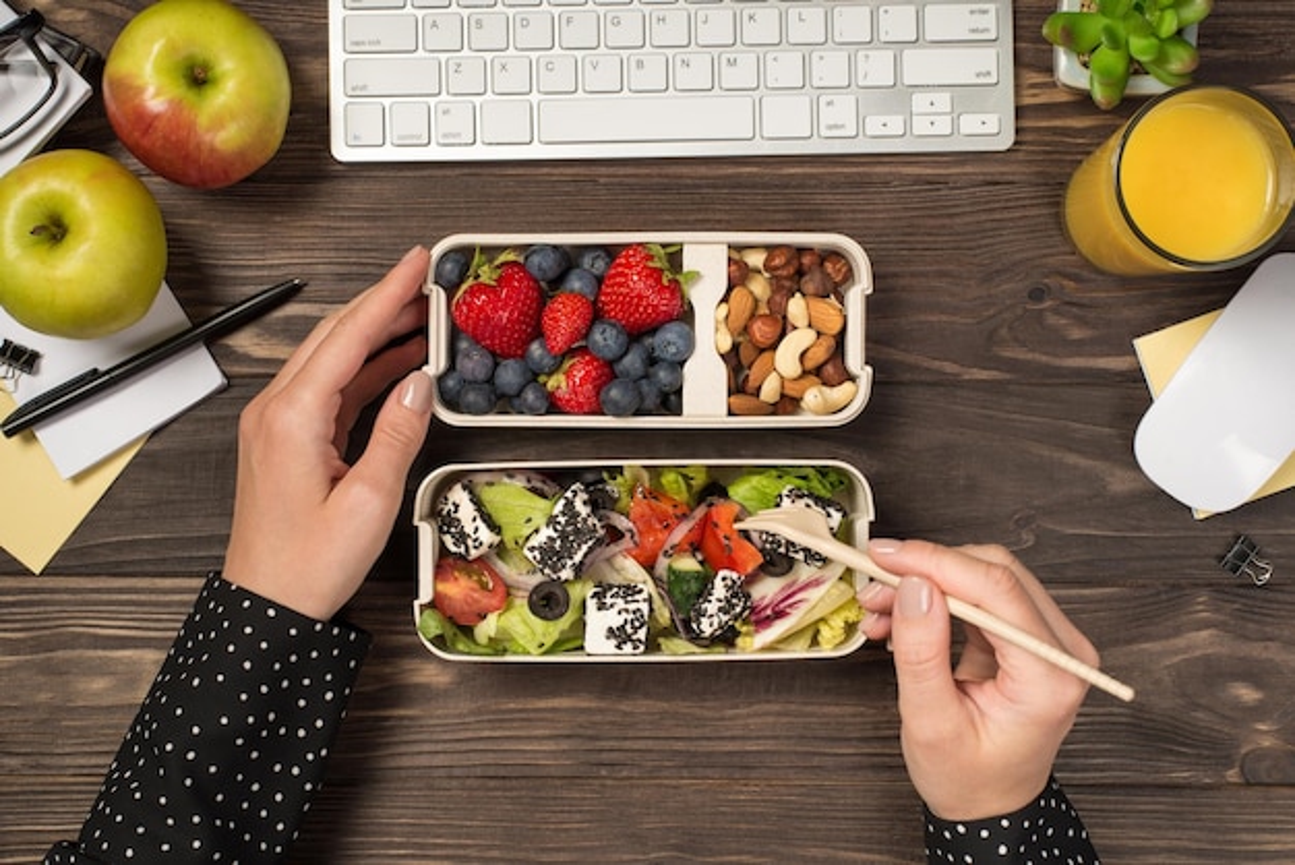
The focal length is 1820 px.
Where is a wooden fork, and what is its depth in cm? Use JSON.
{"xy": [975, 615], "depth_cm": 66.6}
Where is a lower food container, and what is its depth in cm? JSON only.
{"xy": [629, 568], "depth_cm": 76.6}
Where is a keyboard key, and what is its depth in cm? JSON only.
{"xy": [646, 121], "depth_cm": 77.7}
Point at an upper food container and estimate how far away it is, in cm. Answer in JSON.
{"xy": [729, 319], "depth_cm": 75.2}
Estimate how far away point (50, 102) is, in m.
0.779
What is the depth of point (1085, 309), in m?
0.796
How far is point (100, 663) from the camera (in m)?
0.794
